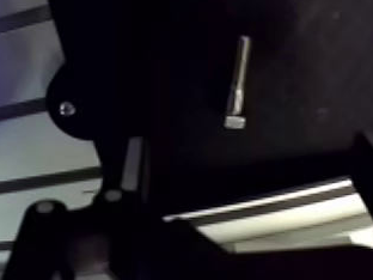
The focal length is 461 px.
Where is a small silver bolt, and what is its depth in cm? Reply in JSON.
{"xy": [239, 84], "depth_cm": 22.8}
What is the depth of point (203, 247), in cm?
9.8
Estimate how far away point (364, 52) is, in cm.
23.2
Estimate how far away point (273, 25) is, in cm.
22.7
